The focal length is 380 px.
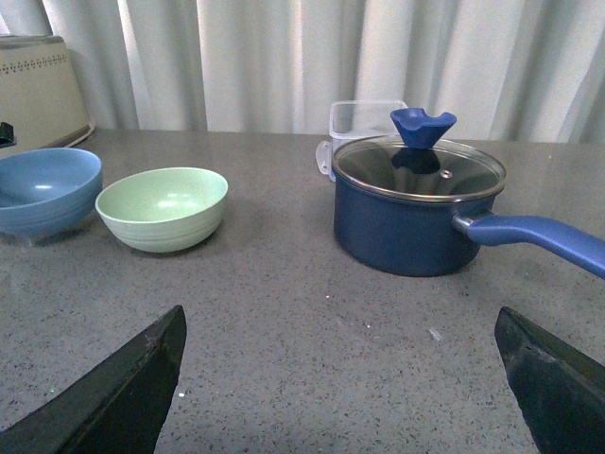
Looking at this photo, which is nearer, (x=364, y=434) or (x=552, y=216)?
(x=364, y=434)

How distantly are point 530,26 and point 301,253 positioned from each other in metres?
0.604

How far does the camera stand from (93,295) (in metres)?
0.340

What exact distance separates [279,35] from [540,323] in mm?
623

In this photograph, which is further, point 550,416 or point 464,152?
point 464,152

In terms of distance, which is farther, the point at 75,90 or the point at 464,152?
the point at 75,90

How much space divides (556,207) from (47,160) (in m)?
0.656

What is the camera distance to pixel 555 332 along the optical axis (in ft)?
0.990

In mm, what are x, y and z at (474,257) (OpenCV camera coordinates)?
(171, 26, 375)

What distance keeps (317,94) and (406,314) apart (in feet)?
1.720

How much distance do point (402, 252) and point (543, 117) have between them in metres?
0.586

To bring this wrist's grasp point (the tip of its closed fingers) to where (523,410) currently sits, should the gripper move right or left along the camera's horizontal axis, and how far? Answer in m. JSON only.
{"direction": "right", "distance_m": 0.045}

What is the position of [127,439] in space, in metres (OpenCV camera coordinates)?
(-0.034, 0.041, 0.073)

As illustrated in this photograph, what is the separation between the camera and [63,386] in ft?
0.850

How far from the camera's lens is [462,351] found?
0.285 metres

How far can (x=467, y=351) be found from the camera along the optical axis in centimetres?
28.5

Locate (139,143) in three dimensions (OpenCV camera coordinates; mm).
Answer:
(-316, -171, 724)

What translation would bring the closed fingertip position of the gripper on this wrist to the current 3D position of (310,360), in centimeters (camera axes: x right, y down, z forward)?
(-0.2, 7.3, 17.7)

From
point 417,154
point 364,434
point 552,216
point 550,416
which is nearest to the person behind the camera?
point 550,416

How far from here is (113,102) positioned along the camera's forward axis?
0.785 meters

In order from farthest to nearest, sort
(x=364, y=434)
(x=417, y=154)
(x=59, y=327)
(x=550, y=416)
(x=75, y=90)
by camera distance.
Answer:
(x=75, y=90) > (x=417, y=154) > (x=59, y=327) > (x=364, y=434) > (x=550, y=416)

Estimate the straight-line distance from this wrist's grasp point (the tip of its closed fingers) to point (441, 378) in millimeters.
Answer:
204

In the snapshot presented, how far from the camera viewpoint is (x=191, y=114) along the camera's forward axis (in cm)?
78.8

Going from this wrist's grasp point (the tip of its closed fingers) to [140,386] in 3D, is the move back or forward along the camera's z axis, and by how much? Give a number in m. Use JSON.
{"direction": "back", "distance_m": 0.024}

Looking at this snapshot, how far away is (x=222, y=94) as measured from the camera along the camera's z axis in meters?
0.736

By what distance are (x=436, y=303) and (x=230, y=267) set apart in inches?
7.79

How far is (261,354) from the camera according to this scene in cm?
28.3
